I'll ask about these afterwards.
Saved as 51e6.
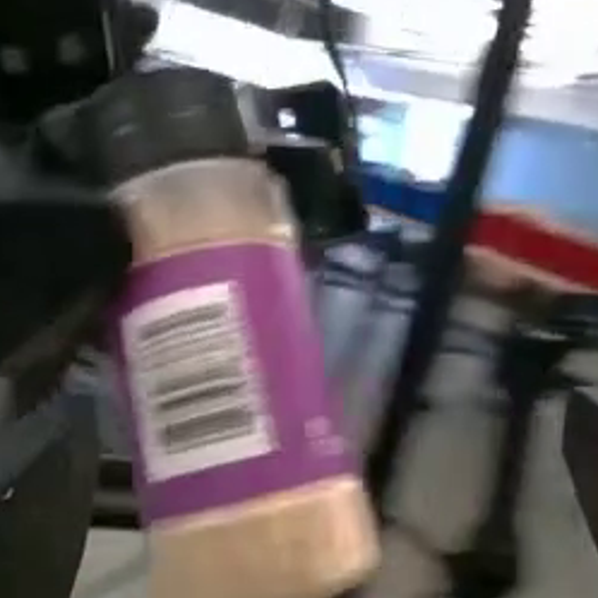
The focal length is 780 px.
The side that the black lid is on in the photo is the left.
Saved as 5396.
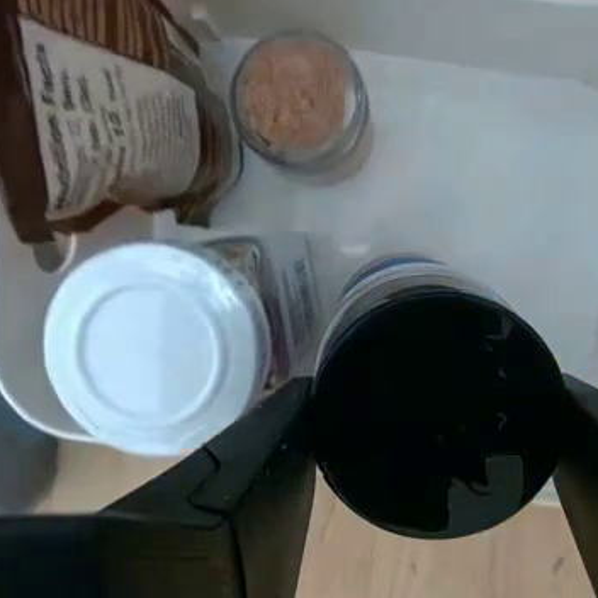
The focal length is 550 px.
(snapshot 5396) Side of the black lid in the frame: right.
